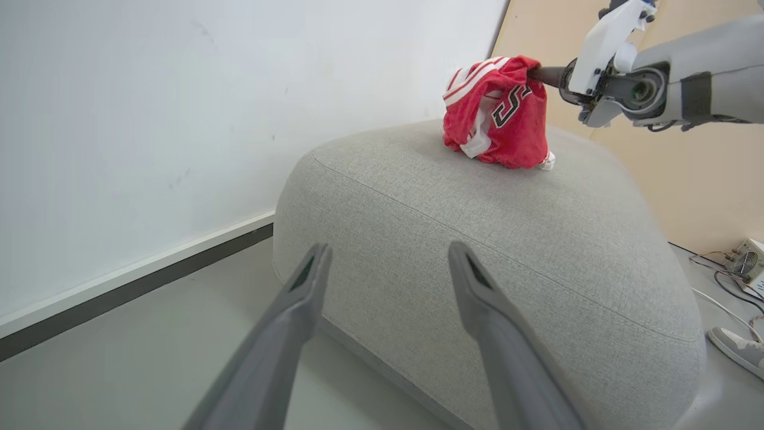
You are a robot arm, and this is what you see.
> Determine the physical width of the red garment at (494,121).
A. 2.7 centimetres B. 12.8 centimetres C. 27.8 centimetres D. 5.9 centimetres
B
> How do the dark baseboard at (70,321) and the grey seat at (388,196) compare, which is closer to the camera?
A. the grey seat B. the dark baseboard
A
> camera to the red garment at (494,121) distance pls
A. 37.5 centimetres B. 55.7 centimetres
A
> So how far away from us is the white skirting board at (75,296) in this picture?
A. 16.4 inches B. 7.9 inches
A
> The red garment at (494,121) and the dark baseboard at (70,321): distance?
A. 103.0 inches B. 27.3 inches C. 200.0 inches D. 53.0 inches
B
